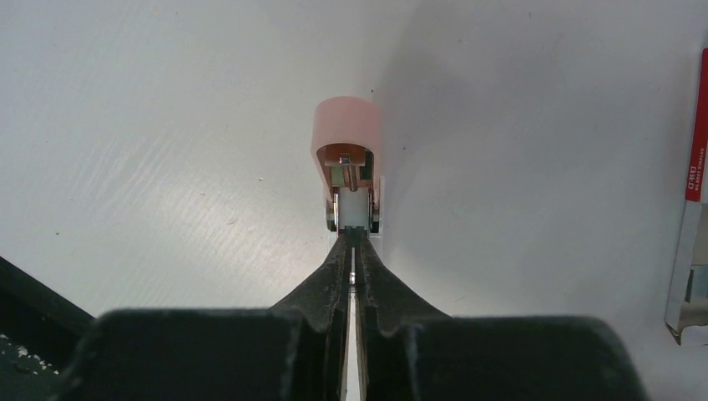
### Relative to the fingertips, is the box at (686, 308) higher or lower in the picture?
lower

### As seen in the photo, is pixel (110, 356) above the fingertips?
no

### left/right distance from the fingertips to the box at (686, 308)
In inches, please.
6.4 right

